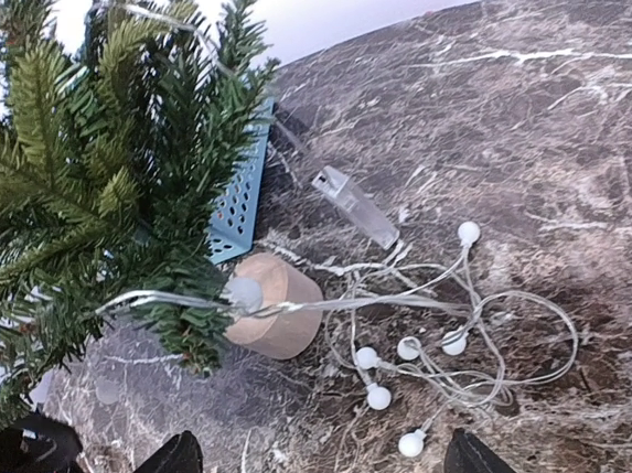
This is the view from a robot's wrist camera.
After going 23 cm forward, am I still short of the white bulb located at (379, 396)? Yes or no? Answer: no
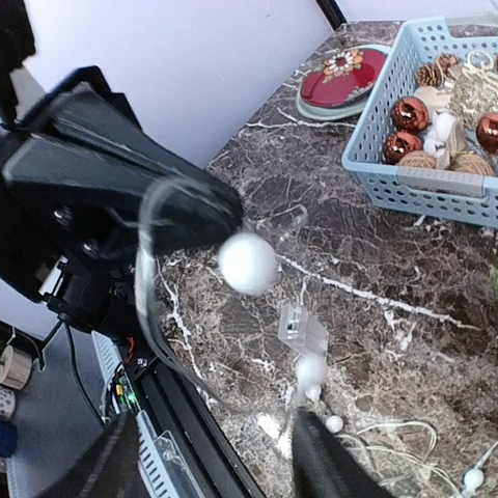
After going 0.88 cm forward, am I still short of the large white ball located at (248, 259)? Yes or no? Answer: yes
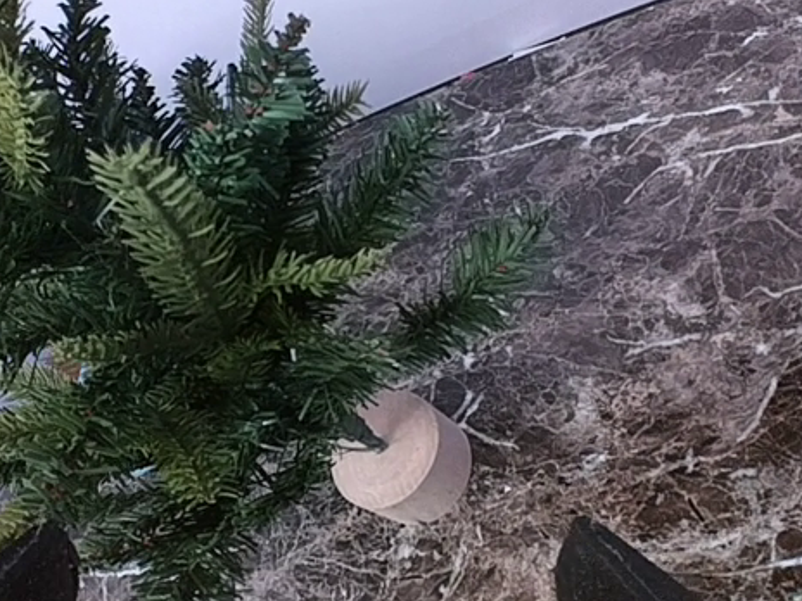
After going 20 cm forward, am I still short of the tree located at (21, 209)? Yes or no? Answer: no
